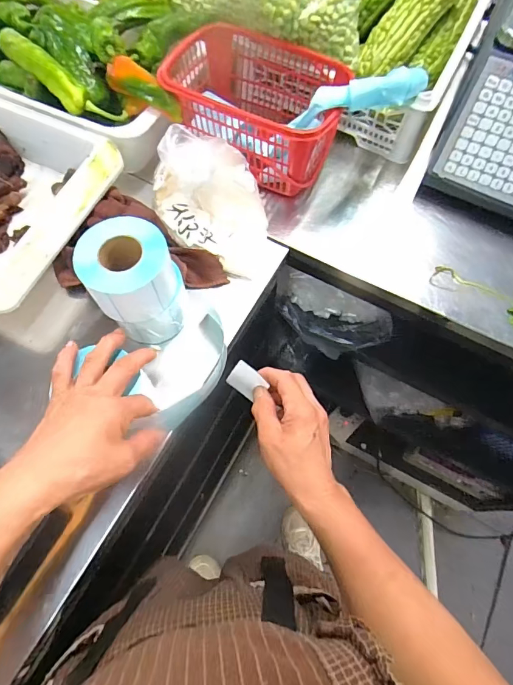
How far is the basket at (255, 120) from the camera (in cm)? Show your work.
Edges: (157, 70), (333, 140)
True size ≈ 24.9 cm
Size in the image = √((333 − 157)² + (140 − 70)²) = 189 px
Focal length ≈ 410 px
Depth = focal length × true size / size in the image = 410 × 24.9 / 189 = 54.0 cm
